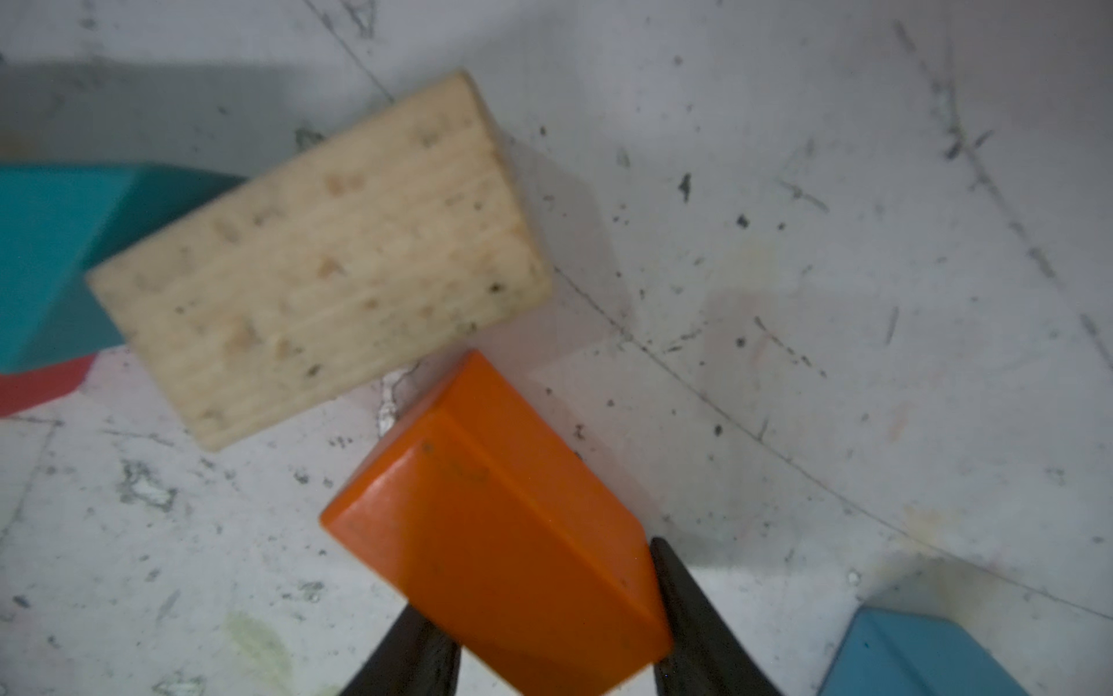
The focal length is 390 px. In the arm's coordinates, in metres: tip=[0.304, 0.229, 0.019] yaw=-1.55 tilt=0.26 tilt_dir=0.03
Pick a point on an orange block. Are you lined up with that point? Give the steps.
Orange block: at (477, 513)
Going straight down, the gripper lands at: (553, 565)
Gap right in the image ≈ -0.012 m
Gap up in the image ≈ 0.031 m
Image right, in the arm's axes = (cos(yaw), sin(yaw)) = (cos(-1.55), sin(-1.55)) = (0.021, -1.000)
Image up, in the arm's axes = (-sin(yaw), cos(yaw)) = (1.000, 0.021)
Move = gap right * image right + gap up * image up = -0.012 * (0.021, -1.000) + 0.031 * (1.000, 0.021) = (0.031, 0.013) m
Goal = tip + move = (0.304, 0.229) + (0.031, 0.013) = (0.335, 0.242) m
Distance to move = sqrt(0.031^2 + 0.013^2) = 0.034 m
Lined up (within 0.02 m)? 0.034 >= 0.02, so no
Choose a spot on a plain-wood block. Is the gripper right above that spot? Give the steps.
Plain-wood block: at (365, 254)
Going straight down, the gripper lands at: (553, 565)
Gap right in the image ≈ -0.026 m
Gap up in the image ≈ 0.070 m
Image right, in the arm's axes = (cos(yaw), sin(yaw)) = (cos(-1.55), sin(-1.55)) = (0.021, -1.000)
Image up, in the arm's axes = (-sin(yaw), cos(yaw)) = (1.000, 0.021)
Move = gap right * image right + gap up * image up = -0.026 * (0.021, -1.000) + 0.070 * (1.000, 0.021) = (0.069, 0.027) m
Goal = tip + move = (0.304, 0.229) + (0.069, 0.027) = (0.373, 0.256) m
Distance to move = sqrt(0.069^2 + 0.027^2) = 0.074 m
Lined up (within 0.02 m)? 0.074 >= 0.02, so no
